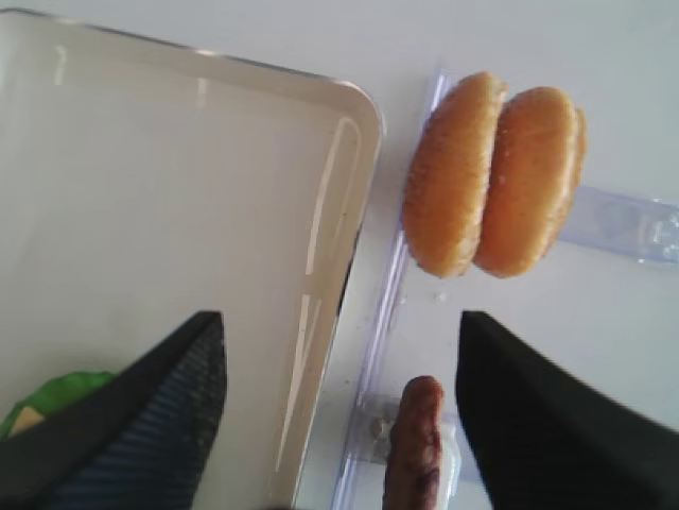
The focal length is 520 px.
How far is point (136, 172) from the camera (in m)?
0.313
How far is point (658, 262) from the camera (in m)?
0.298
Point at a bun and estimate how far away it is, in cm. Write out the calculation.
Position in the image: (447, 186)
Opposite edges: (432, 273), (466, 78)
Size in pixels = √((466 - 432)² + (273 - 78)²) = 198 px
Physical size ≈ 8.4 cm
Depth = focal length · physical size / size in pixels = 520 · 8.4 / 198 = 22.1 cm
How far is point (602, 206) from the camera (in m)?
0.300
